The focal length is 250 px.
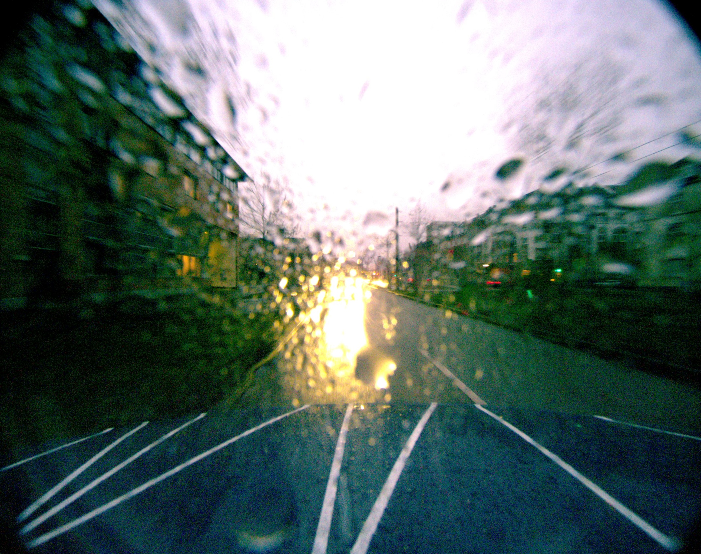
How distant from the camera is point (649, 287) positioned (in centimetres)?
3011

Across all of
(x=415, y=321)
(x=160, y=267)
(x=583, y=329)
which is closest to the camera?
(x=583, y=329)

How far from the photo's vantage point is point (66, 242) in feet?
36.3

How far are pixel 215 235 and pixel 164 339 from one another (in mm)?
26539

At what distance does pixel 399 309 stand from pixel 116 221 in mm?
16239

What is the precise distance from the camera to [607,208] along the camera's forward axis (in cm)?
4720

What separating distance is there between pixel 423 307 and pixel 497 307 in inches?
134

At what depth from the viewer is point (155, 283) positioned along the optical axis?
1631 cm

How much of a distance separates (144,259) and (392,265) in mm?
22170

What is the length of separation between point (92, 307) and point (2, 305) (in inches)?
111

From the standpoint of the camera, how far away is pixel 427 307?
12.9 meters

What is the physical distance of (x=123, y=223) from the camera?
1412 centimetres

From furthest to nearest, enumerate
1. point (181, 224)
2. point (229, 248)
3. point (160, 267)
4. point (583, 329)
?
point (229, 248) > point (181, 224) > point (160, 267) > point (583, 329)

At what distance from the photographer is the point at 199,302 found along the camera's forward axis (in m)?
14.9

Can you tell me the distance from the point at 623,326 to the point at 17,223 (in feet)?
69.9

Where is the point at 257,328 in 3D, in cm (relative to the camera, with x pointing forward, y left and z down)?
(779, 297, 153)

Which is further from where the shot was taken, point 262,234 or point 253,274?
point 253,274

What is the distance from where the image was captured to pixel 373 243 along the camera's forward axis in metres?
30.6

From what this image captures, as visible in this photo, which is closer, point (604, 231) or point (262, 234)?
point (262, 234)

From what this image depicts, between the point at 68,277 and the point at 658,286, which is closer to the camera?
the point at 68,277

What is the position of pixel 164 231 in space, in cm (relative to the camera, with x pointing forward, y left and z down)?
(1744, 1326, -338)

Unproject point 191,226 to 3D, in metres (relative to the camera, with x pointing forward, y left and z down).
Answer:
(20.19, 13.20, -4.37)

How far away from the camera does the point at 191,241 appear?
20.6 m
